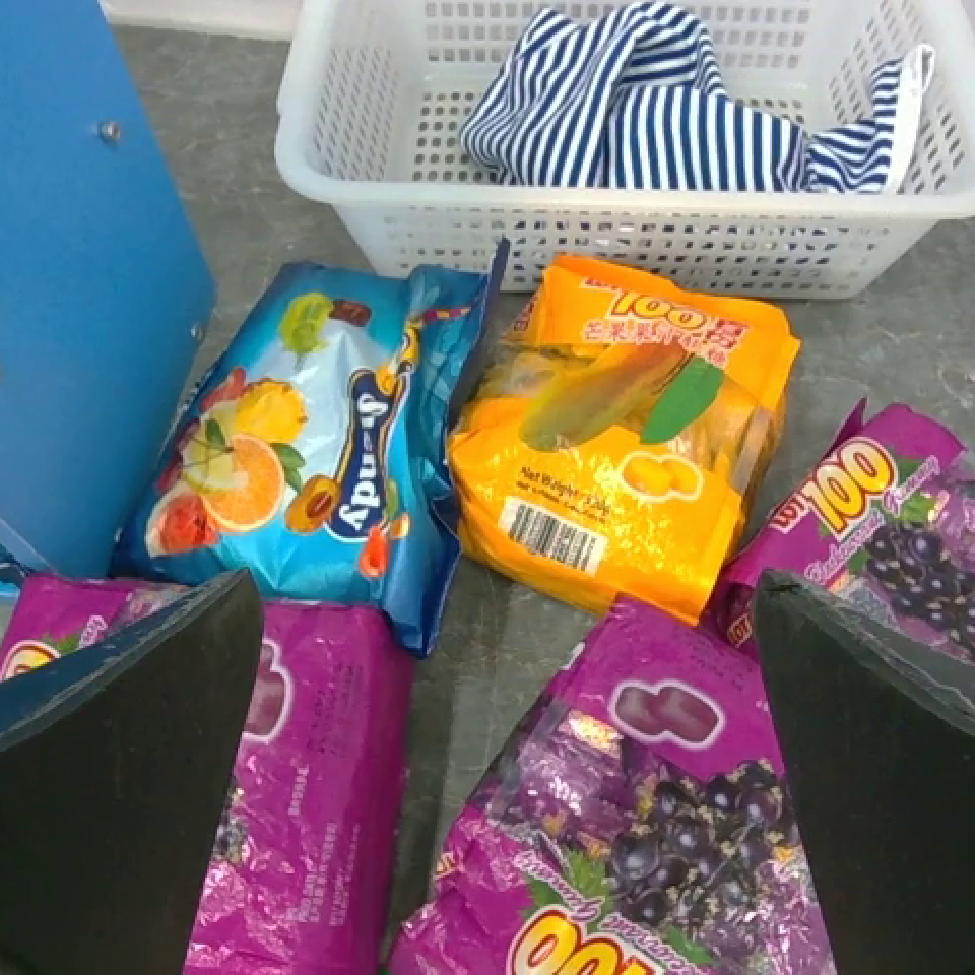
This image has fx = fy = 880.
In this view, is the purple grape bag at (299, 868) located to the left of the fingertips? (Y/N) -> Y
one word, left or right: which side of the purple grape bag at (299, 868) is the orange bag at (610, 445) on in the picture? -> right
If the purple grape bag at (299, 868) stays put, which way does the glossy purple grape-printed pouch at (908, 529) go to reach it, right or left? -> left
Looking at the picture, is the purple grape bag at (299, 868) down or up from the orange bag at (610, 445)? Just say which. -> down
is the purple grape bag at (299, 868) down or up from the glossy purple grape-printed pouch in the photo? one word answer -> down
